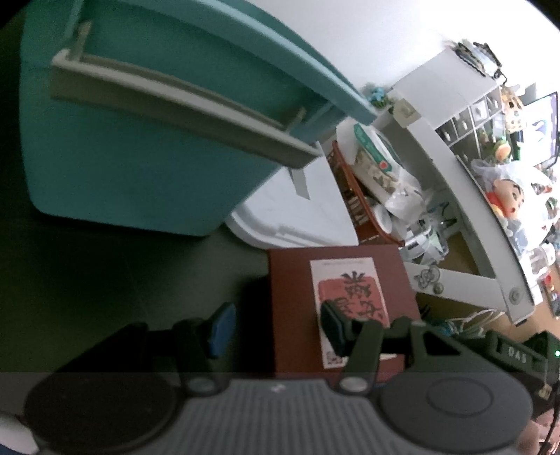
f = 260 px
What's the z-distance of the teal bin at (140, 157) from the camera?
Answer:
10.3 centimetres
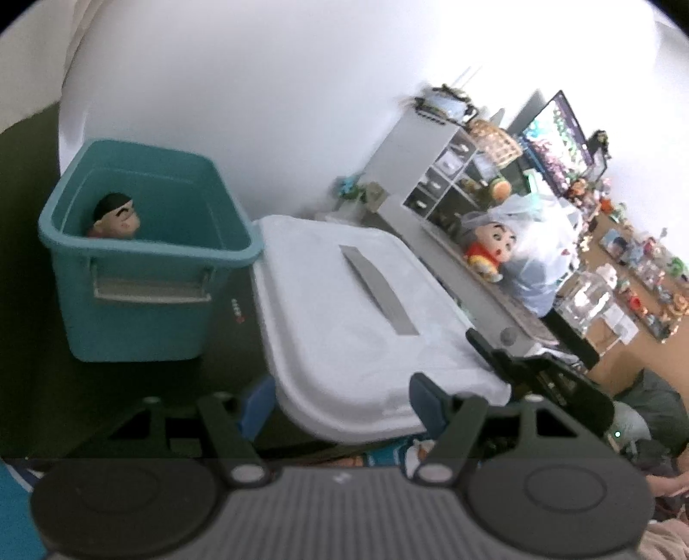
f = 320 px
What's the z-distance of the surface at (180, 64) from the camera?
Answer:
34.4 centimetres
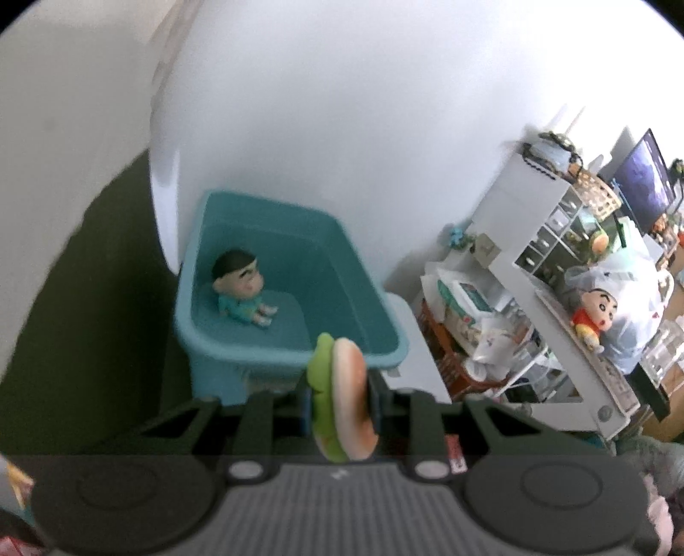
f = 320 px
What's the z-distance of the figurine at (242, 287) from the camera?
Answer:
36.7 centimetres
